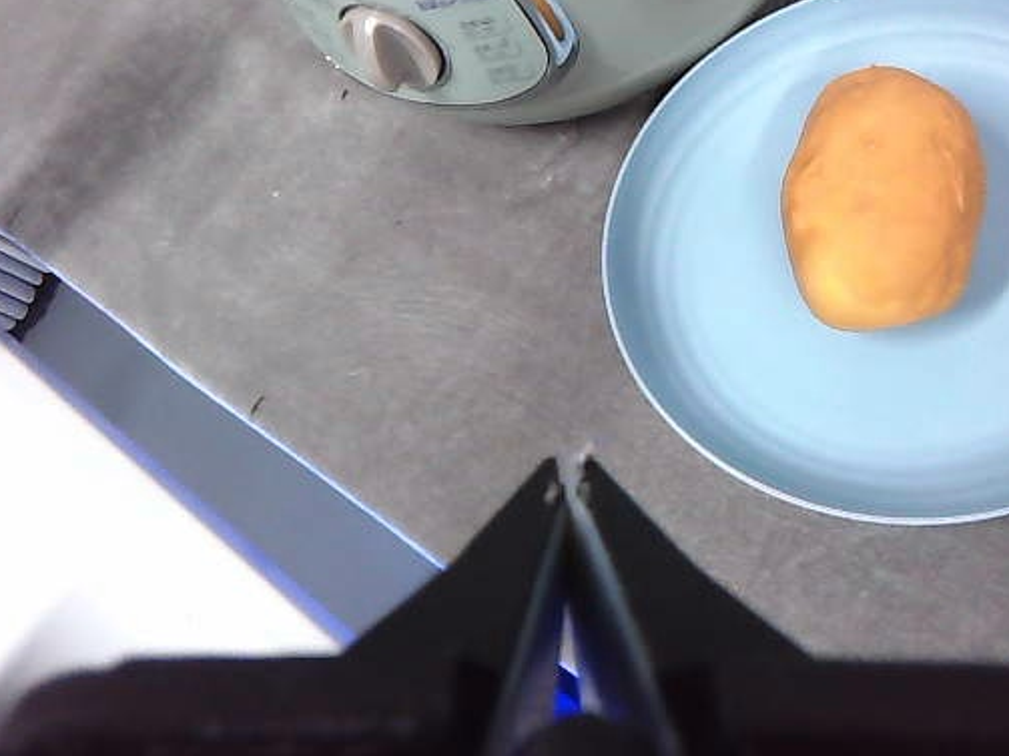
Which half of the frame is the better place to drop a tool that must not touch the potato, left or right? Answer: left
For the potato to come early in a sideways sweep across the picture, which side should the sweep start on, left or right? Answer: right
